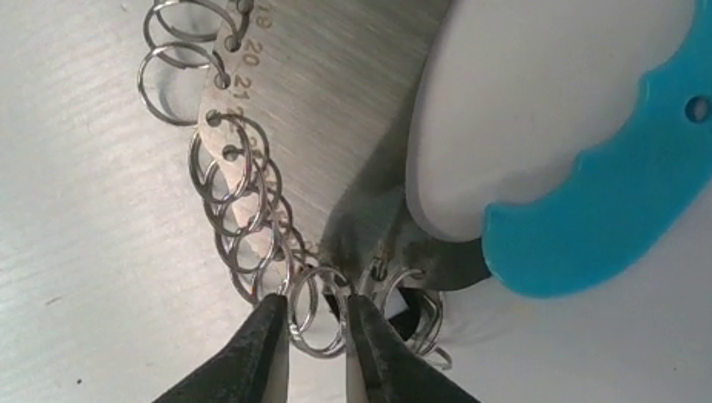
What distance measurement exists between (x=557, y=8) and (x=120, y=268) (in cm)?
13.2

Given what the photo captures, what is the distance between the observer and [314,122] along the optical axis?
0.170 meters

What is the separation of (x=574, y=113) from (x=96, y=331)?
14.3 cm

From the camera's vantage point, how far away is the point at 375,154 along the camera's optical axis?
16.9 centimetres

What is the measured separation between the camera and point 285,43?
167 mm

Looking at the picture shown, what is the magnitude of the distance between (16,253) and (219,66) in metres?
0.082

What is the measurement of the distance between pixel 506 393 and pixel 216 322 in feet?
0.267

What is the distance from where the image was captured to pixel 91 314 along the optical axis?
7.33 inches

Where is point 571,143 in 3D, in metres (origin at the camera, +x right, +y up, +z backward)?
(0.052, 0.014, -0.163)

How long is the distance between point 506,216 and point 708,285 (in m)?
0.053

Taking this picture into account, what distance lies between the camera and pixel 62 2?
17.2 centimetres

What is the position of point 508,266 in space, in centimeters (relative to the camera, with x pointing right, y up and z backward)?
(3.7, -1.6, -16.1)

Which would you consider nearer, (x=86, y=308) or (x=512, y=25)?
(x=512, y=25)

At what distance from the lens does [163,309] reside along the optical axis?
0.183 metres

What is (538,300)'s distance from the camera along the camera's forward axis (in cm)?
17.1

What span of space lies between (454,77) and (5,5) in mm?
120

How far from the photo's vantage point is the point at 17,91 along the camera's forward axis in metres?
0.178

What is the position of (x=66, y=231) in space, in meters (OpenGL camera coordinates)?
(-0.082, -0.008, -0.183)

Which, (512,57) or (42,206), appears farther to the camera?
(42,206)

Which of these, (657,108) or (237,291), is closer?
(657,108)

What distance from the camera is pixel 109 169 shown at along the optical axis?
0.178 meters
